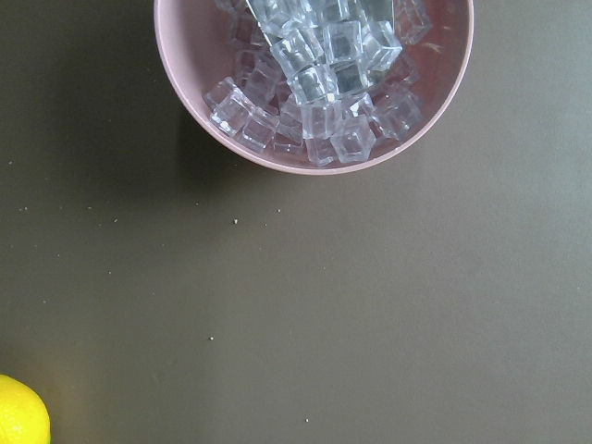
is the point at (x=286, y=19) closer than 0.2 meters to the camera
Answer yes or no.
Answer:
no
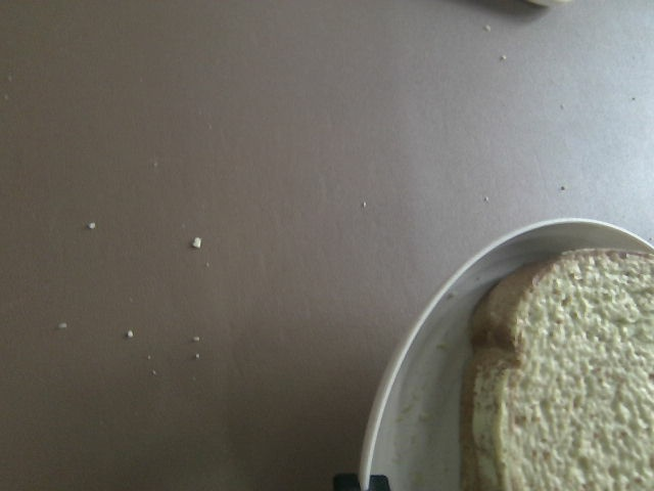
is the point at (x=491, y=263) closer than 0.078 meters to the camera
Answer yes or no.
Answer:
no
